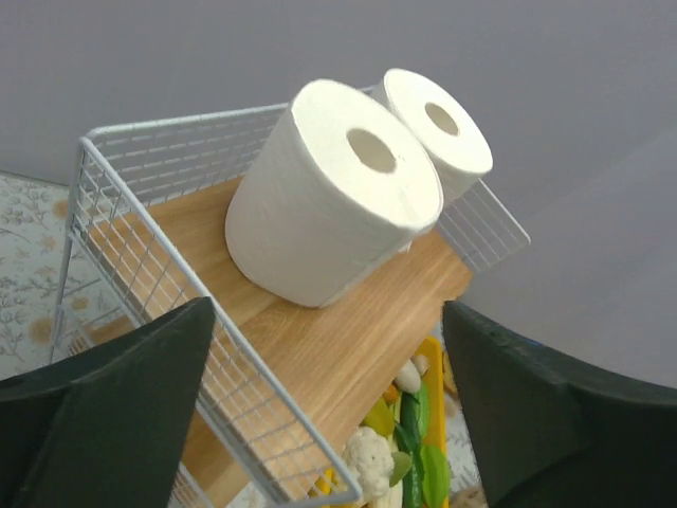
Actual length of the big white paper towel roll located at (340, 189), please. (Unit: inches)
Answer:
Best guess, 5.5 inches.
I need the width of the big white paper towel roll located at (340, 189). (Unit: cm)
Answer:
Looks like 9.9 centimeters.
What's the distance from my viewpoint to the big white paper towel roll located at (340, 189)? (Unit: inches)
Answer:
8.2 inches or so.
